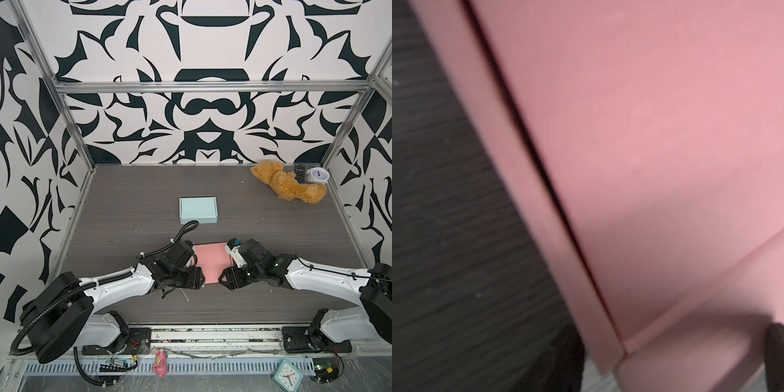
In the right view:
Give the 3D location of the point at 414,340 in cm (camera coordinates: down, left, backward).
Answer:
(3.7, 4.5, -10.5)

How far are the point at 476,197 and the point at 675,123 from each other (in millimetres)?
63

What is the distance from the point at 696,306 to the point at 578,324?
0.097ft

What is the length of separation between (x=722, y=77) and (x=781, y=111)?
0.070ft

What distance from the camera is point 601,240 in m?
0.07

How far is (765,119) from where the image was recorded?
0.07 metres

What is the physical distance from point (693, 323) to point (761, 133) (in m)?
0.05

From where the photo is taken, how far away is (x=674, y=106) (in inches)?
2.52

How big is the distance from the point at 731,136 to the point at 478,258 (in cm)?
8.0

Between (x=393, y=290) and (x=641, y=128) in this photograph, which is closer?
(x=641, y=128)

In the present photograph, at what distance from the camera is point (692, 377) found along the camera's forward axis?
81mm

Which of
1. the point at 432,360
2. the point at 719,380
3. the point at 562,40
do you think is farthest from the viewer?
the point at 432,360

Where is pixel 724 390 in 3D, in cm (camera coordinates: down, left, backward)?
(5.3, -4.0, -8.6)

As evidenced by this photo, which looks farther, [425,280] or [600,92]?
[425,280]

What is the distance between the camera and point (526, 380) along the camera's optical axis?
80 millimetres

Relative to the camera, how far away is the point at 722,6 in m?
0.06

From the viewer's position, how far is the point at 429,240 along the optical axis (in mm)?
100

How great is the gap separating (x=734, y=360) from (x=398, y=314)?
94mm

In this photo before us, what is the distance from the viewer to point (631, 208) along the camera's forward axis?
2.63 inches

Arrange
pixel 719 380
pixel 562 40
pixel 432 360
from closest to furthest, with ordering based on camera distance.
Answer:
pixel 562 40 → pixel 719 380 → pixel 432 360

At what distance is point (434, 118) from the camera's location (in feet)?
0.31

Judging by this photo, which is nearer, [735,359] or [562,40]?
[562,40]

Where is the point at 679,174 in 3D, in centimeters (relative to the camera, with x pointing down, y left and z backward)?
(-0.5, -2.1, -6.7)
